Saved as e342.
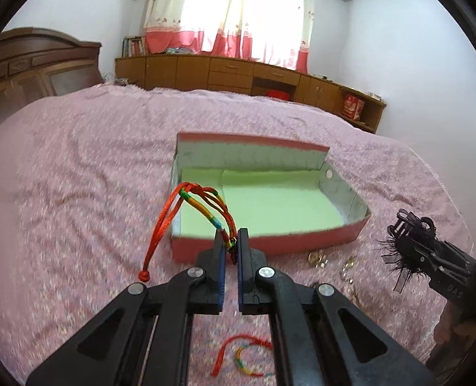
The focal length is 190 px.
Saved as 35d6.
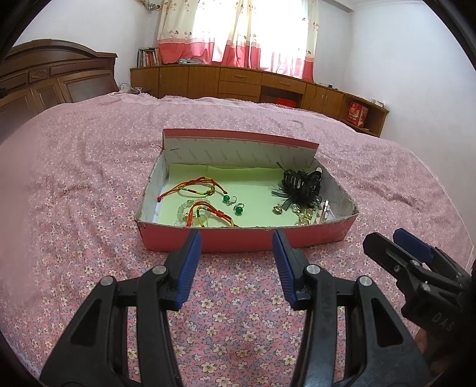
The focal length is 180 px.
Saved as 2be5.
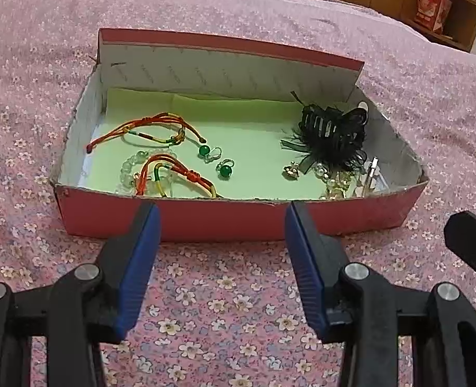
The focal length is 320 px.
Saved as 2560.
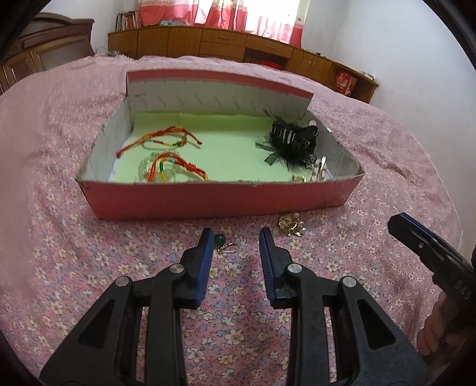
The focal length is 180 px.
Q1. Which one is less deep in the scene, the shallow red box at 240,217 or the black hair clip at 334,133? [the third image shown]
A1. the shallow red box

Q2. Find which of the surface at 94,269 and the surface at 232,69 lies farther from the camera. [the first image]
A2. the surface at 232,69

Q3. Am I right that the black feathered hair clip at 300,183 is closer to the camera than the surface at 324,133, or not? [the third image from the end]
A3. yes

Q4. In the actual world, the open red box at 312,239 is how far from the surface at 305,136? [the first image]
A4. ~15.4 in

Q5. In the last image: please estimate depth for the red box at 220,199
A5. ~5.1 in

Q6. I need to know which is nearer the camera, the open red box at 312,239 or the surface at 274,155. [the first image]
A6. the open red box at 312,239

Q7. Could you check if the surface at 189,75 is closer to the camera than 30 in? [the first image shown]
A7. no

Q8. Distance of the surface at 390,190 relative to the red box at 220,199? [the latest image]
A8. ~11.8 in

